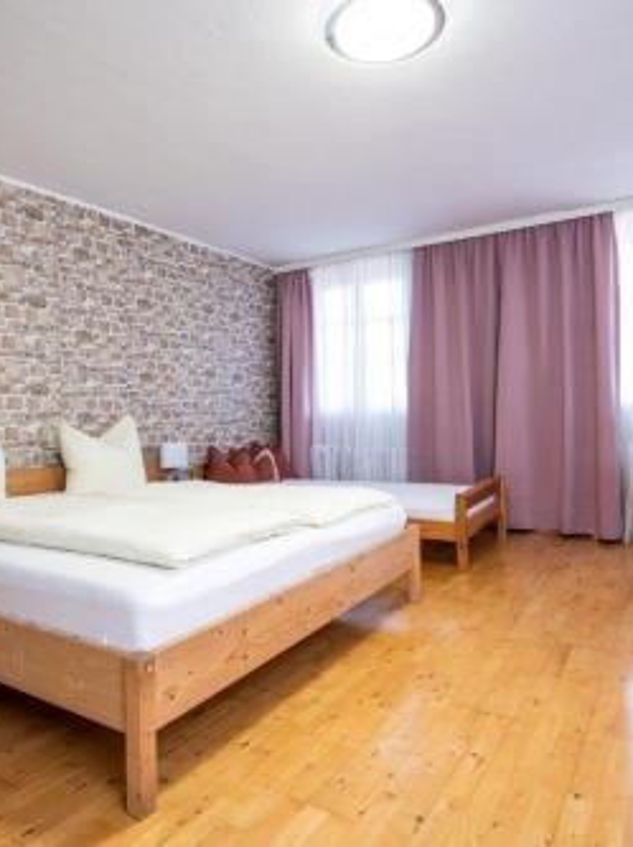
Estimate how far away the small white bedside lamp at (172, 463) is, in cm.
434.4
